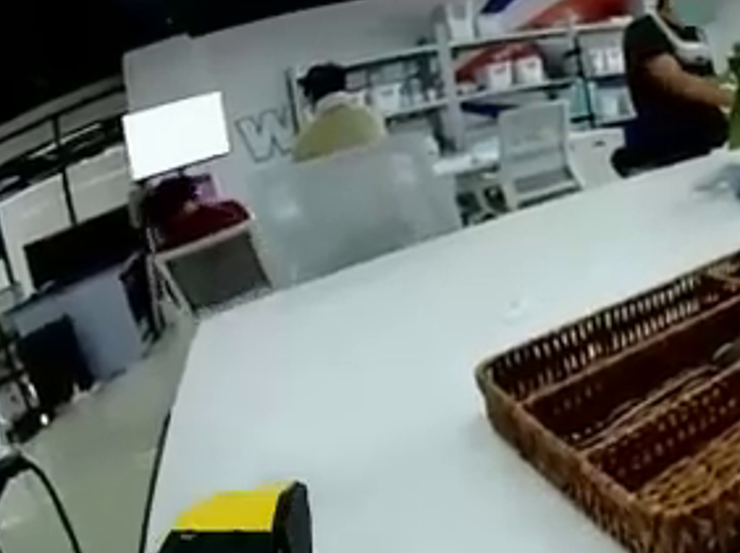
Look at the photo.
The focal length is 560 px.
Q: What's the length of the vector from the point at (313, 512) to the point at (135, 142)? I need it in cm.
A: 289
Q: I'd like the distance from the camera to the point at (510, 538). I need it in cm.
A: 30
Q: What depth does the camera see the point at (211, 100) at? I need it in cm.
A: 300
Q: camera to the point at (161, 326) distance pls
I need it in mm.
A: 4277
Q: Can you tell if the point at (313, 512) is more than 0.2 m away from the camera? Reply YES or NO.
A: YES
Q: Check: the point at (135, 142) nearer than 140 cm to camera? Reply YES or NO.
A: NO
